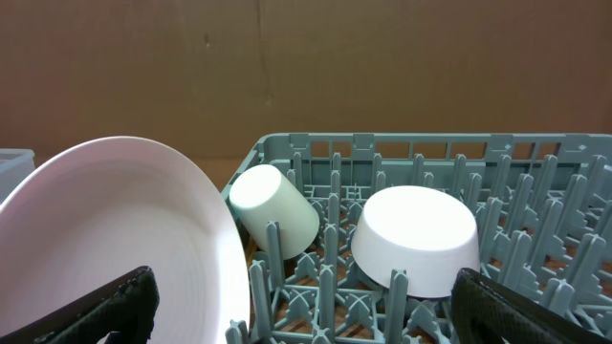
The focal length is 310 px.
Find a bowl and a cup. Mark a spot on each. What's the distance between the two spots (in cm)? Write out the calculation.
Bowl: at (416, 234), depth ≈ 25.8 cm
Cup: at (278, 215), depth ≈ 29.6 cm
Difference in the image plane ≈ 11.8 cm
Depth difference = 29.6 - 25.8 = 3.8 cm
Distance = √(difference in the image plane² + depth difference²) = √(11.8² + 3.8²) = 12.4 cm
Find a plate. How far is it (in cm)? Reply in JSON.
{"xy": [116, 240], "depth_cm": 18.6}
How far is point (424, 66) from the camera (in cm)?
53.6
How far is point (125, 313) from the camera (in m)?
0.079
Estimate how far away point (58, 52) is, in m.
0.605
